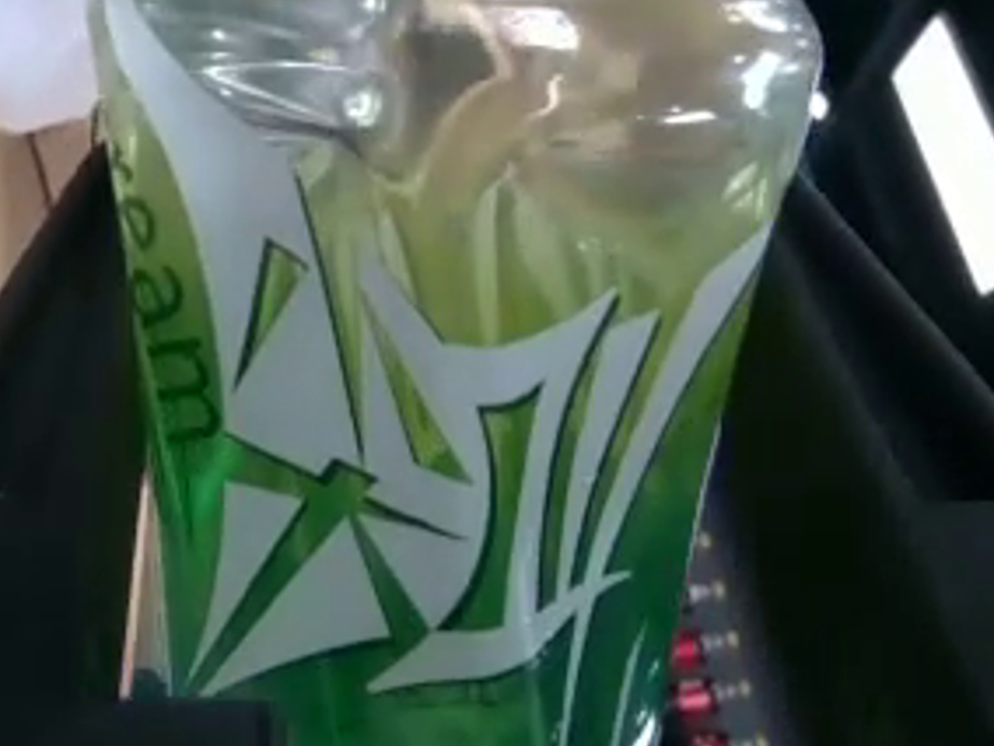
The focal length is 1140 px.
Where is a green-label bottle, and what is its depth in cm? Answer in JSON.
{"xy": [449, 243], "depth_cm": 8.4}
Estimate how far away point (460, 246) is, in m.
0.084
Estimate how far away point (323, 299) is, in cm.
8.6
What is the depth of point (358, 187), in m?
0.083
